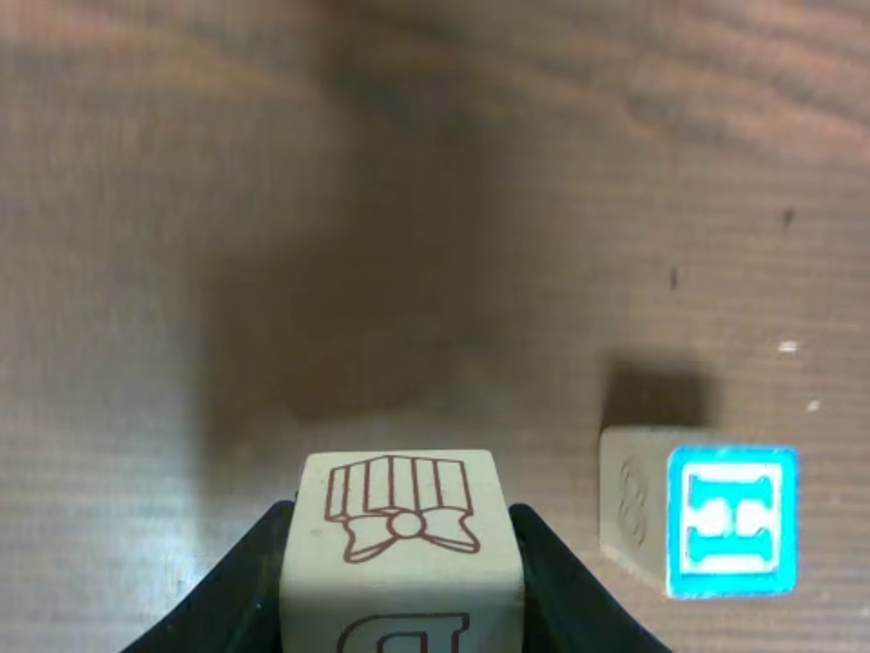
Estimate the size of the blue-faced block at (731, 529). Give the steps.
Real size ≈ 3.0 cm
Edge pixels: (731, 447), (731, 595)
Size in pixels = 595 - 447 = 148 px
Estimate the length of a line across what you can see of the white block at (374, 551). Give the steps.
Real size ≈ 3.0 cm
Edge pixels: (285, 551), (517, 551)
Size in pixels = 517 - 285 = 232 px
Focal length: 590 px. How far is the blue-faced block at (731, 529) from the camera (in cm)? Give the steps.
Depth = focal length × real size / size in pixels = 590 × 3.0 / 148 = 12.0 cm
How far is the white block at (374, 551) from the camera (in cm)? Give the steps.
Depth = focal length × real size / size in pixels = 590 × 3.0 / 232 = 7.6 cm
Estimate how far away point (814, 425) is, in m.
0.16
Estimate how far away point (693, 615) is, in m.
0.15
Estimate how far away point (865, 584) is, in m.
0.16
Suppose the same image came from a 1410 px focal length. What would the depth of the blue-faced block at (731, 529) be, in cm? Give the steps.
Depth = focal length × real size / size in pixels = 1410 × 3.0 / 148 = 28.6 cm
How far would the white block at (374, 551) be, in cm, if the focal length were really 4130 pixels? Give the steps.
Depth = focal length × real size / size in pixels = 4130 × 3.0 / 232 = 53.4 cm
